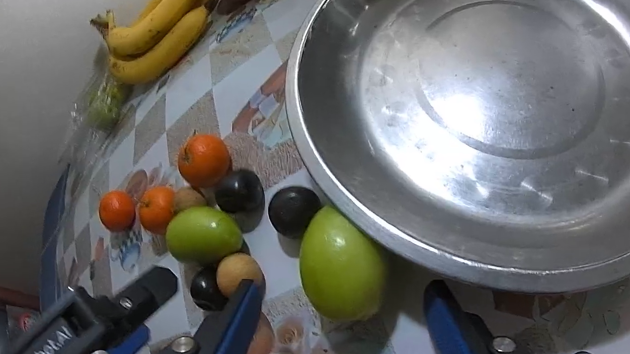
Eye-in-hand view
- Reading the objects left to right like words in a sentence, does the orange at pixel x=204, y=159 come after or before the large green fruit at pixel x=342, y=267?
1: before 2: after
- 1: before
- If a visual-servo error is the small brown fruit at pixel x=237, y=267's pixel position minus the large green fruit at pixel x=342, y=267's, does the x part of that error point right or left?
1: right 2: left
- 2: left
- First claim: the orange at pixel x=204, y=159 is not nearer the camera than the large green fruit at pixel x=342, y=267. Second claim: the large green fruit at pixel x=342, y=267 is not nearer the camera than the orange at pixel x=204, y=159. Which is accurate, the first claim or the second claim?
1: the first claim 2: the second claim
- 1: the first claim
